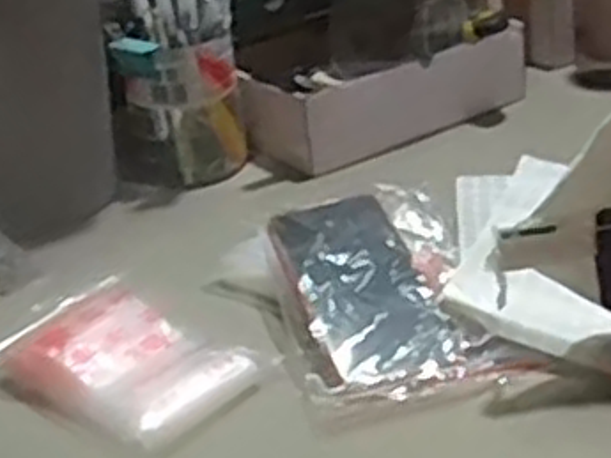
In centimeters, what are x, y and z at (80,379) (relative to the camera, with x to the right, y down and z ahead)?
(-12.2, 8.2, 60.8)

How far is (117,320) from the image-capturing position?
63.9cm

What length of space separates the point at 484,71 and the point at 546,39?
0.397 ft

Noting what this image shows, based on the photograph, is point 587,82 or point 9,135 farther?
point 587,82

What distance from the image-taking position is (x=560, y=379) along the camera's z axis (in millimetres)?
588

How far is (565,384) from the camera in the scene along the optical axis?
586 millimetres

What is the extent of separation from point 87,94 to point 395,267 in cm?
31.0

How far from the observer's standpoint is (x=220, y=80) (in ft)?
2.773

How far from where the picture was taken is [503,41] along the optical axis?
92.3 cm

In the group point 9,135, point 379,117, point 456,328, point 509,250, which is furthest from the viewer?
point 379,117

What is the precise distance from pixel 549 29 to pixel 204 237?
410 mm

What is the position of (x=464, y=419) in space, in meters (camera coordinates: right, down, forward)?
(0.084, 0.100, 0.578)

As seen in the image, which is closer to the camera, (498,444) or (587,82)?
(498,444)

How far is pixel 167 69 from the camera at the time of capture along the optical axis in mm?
829

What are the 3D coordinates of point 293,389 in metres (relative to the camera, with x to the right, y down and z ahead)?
(-0.007, 0.088, 0.607)

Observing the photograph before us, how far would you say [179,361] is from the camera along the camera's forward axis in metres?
0.614

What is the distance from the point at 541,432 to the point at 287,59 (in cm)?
49.0

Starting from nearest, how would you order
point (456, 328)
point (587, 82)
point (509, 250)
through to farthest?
point (509, 250), point (456, 328), point (587, 82)

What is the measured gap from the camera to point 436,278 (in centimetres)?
65.7

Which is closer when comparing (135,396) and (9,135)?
(135,396)

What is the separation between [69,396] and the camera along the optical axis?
612 millimetres

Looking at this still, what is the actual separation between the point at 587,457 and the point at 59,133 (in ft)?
1.530

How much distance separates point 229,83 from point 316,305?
28.2 centimetres
